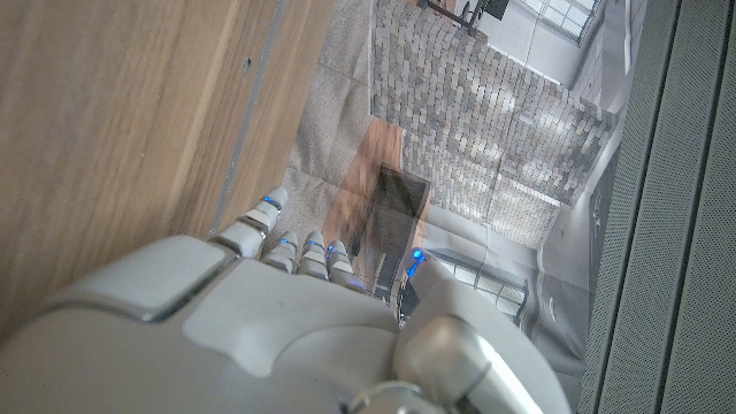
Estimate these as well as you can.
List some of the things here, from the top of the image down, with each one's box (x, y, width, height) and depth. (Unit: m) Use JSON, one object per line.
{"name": "grey perforated panel", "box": [577, 0, 100, 414], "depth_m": 1.267}
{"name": "printed brick backdrop", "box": [371, 0, 243, 248], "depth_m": 0.636}

